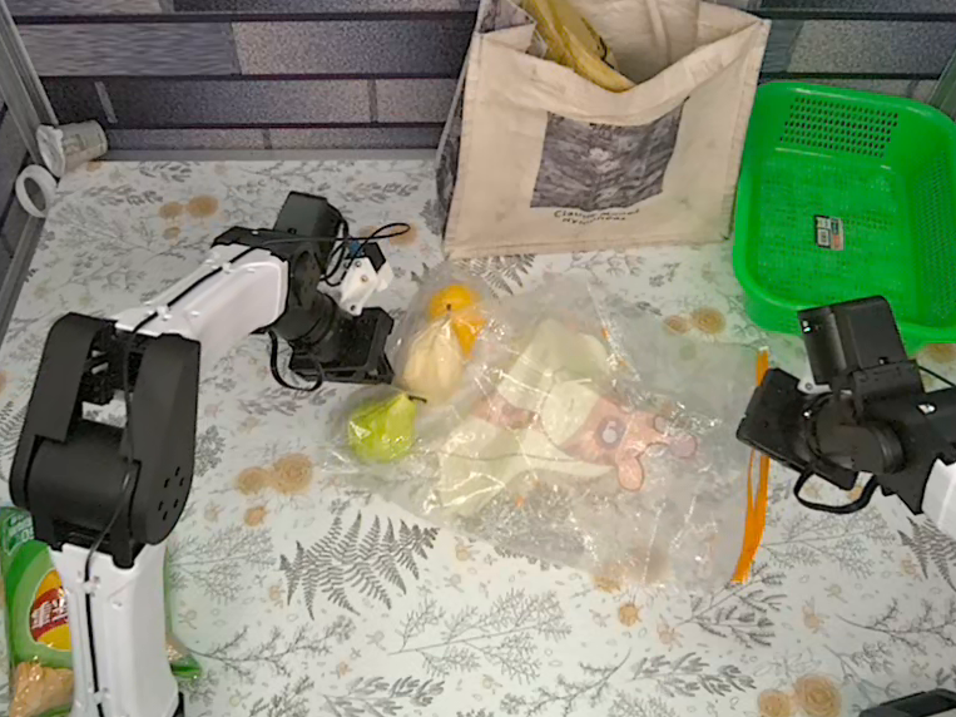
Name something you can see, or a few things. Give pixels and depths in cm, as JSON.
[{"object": "white tape roll", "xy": [60, 147], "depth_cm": 117.2}, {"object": "banana in tote bag", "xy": [569, 36], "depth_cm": 96.5}, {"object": "beige Monet tote bag", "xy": [534, 154], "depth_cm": 99.5}]
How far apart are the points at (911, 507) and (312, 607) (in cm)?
53.7
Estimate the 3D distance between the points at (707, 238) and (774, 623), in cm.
45.8
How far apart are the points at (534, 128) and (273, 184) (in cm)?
39.6
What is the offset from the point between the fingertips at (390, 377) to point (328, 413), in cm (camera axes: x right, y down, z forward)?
-6.8, 4.2, 2.1
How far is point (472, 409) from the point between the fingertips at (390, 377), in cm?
9.4
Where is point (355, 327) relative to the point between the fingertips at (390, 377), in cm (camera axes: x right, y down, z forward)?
-3.0, -6.2, -8.2
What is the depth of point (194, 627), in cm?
85.1
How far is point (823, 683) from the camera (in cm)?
82.0
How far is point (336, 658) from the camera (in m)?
0.831
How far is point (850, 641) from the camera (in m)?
0.841
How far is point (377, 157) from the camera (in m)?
1.243
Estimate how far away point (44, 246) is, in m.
1.140
